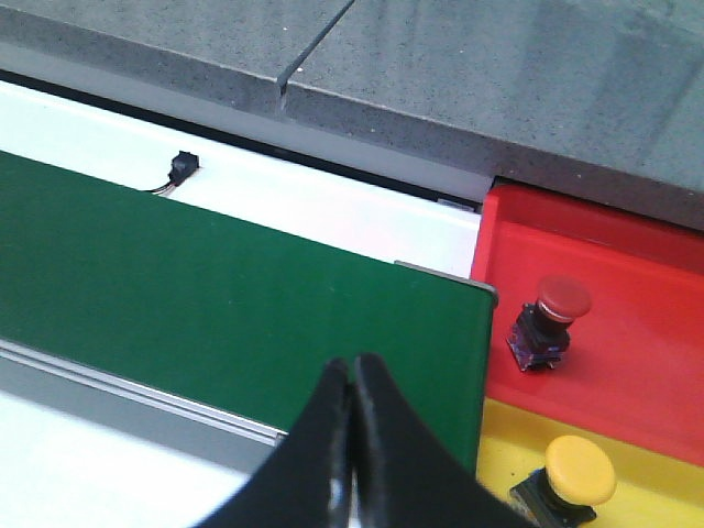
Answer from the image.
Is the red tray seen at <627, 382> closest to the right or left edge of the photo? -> right
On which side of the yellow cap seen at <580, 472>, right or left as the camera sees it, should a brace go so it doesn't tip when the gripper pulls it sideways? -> left
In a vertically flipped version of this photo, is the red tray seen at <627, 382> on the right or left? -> right
